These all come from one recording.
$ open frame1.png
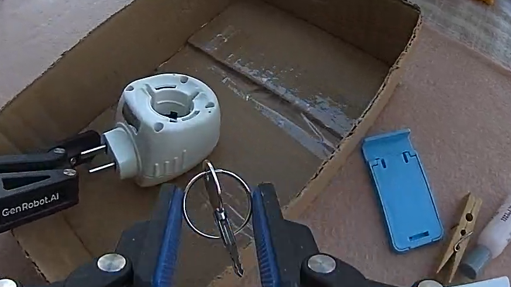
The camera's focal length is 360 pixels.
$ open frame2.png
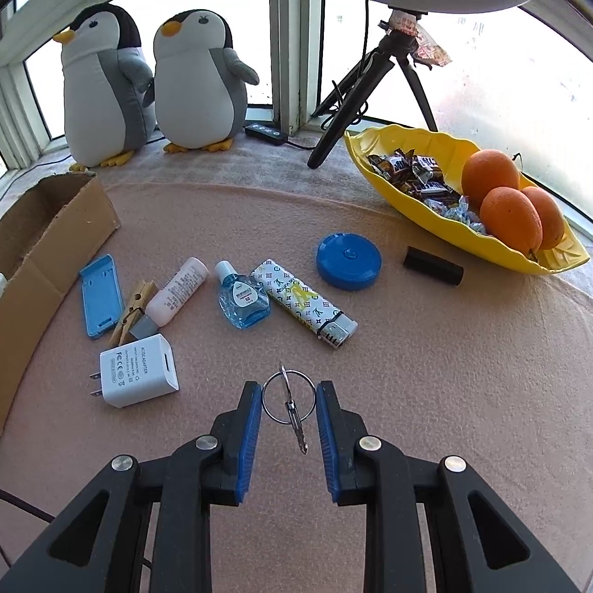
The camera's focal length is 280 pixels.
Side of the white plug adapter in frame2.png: left.
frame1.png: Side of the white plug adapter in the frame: left.
